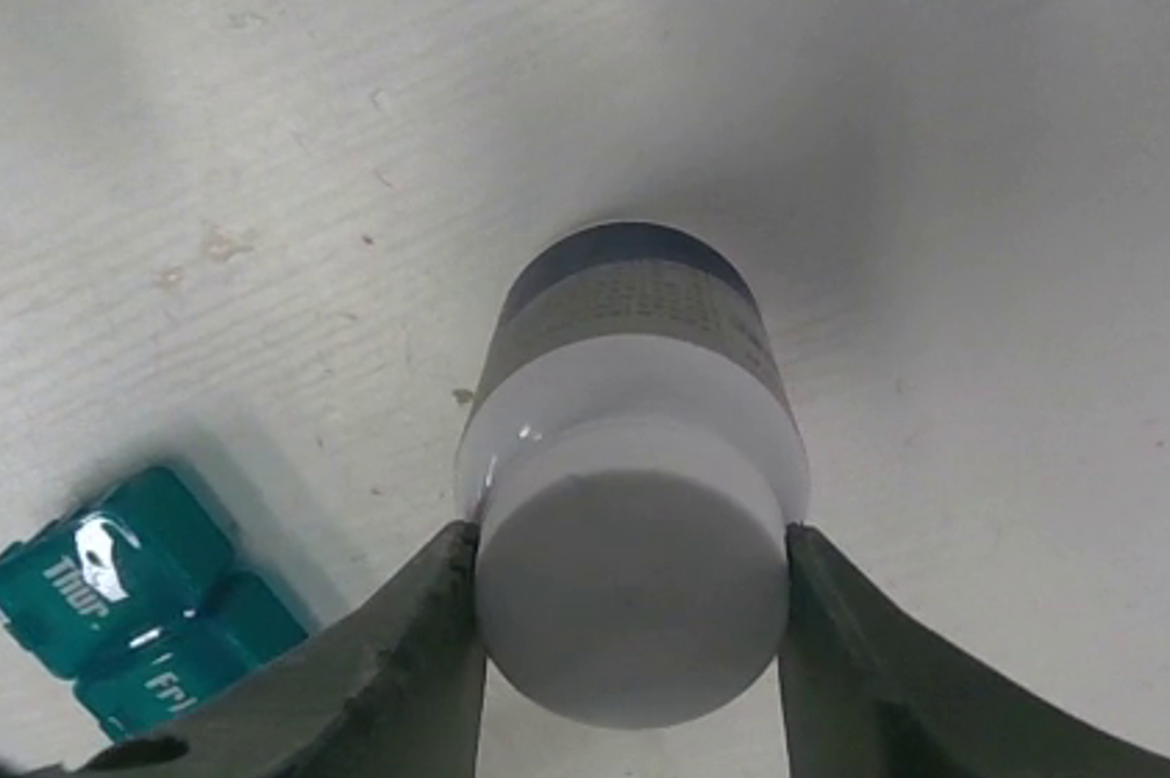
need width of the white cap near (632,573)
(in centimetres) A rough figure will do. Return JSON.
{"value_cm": 4}
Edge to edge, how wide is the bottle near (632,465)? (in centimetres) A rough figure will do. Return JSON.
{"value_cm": 5}
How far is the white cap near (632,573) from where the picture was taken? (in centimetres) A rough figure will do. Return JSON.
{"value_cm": 13}
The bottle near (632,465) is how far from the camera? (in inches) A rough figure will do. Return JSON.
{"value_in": 5}
